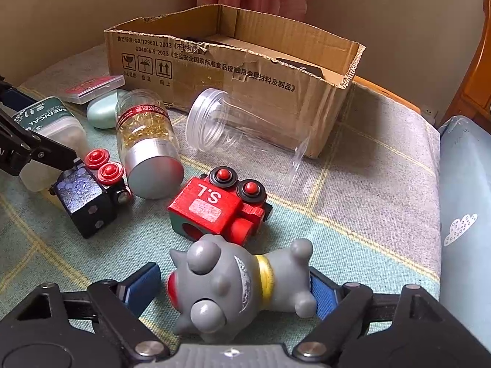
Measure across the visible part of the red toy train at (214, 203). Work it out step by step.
Physical size ≈ 5.1 cm
Edges: (187, 182), (252, 234)
Size in the image = sqrt((252 - 187)^2 + (234 - 182)^2) = 83 px
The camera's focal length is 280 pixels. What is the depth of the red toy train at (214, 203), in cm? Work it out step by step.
Distance from the camera = focal length * physical size / size in the image = 280 * 5.1 / 83 = 17.2 cm
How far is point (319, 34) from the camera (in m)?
0.347
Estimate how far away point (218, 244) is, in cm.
11.6
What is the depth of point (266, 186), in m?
0.216
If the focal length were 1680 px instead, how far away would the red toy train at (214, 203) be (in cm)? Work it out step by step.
Distance from the camera = focal length * physical size / size in the image = 1680 * 5.1 / 83 = 103.2 cm
